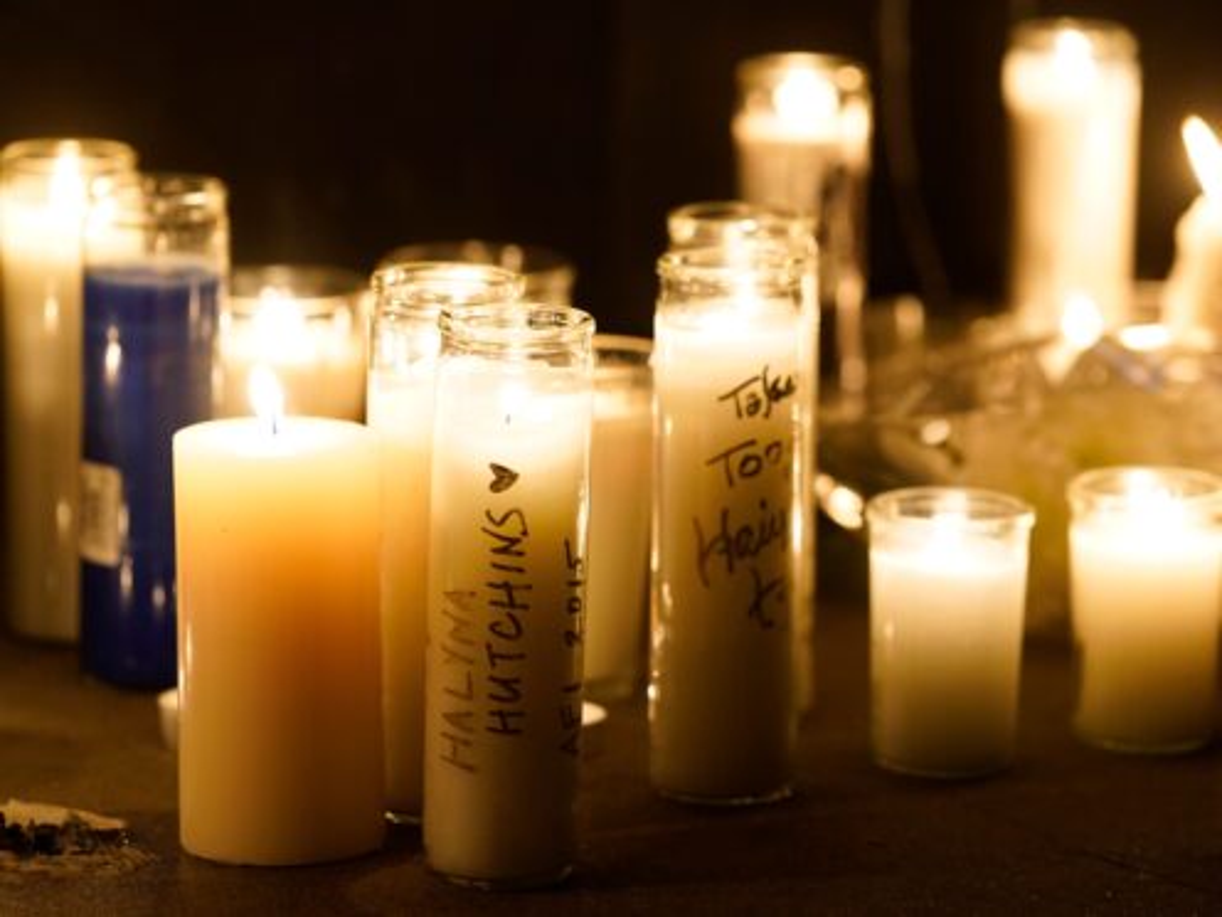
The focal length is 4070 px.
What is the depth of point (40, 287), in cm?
169.1
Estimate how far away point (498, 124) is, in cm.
203.6
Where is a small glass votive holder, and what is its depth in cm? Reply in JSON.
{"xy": [619, 516], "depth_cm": 161.7}
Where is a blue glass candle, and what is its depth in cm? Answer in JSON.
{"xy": [141, 422], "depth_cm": 162.0}
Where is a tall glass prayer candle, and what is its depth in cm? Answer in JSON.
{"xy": [508, 595], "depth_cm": 140.0}
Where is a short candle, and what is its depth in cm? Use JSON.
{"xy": [947, 627], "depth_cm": 155.1}
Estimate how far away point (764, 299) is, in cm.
149.0
